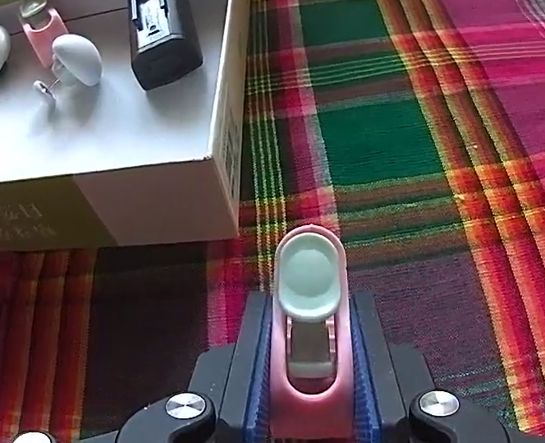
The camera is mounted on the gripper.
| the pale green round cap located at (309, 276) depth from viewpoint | 5 inches |
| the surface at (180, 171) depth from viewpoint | 5 inches |
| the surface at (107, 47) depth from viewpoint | 9 inches |
